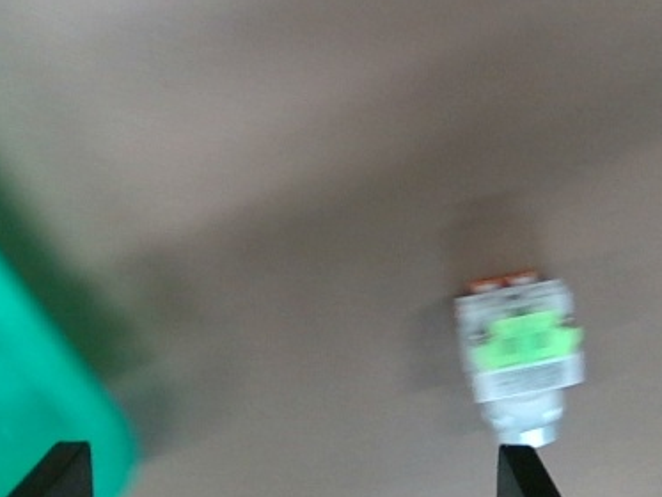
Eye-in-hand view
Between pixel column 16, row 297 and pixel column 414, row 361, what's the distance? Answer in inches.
About 5.9 inches.

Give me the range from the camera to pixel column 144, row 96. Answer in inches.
About 8.9 inches.

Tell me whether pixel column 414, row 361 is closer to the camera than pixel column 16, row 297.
No.

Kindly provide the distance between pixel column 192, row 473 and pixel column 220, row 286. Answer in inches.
About 3.7 inches.

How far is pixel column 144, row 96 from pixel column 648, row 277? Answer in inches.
About 8.0 inches.

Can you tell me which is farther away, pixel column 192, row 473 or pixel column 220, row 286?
Pixel column 192, row 473.

